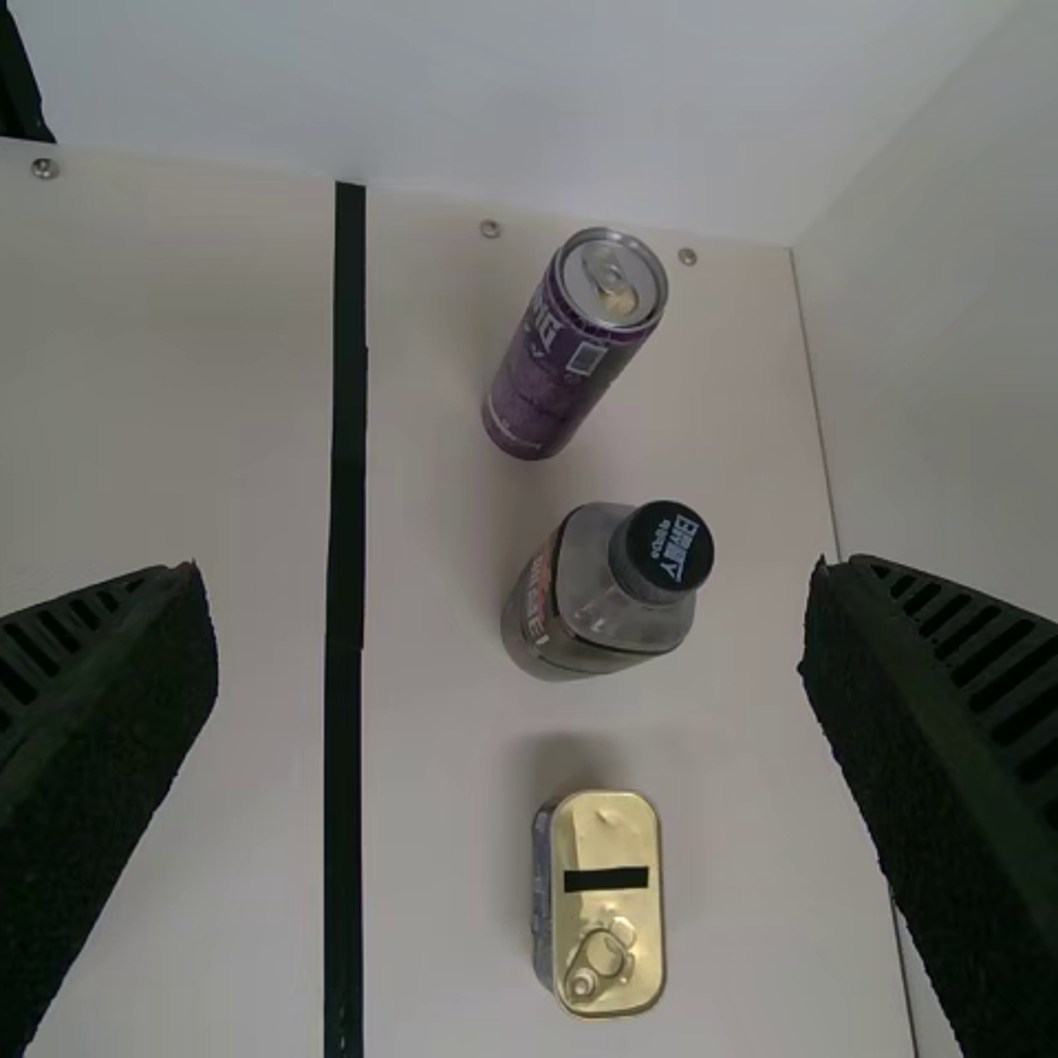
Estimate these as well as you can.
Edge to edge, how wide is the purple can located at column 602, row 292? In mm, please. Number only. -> 51
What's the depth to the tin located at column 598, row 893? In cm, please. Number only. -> 41.0
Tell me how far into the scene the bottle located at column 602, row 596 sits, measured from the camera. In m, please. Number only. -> 0.360
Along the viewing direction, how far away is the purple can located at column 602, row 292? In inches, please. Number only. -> 15.3
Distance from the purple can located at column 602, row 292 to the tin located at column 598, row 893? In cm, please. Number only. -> 28.0
